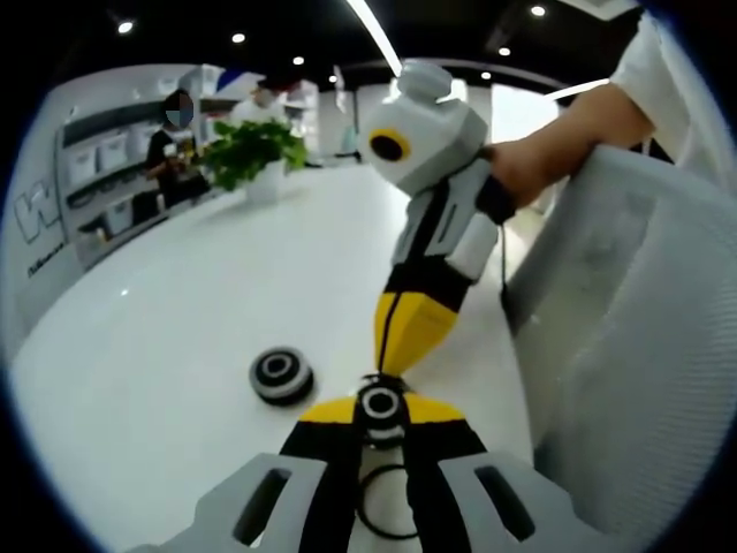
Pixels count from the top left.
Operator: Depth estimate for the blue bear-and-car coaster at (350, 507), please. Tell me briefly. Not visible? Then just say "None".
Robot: None
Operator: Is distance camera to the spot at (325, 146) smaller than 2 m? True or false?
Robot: False.
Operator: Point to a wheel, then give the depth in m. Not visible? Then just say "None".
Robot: (380, 403), 0.122 m
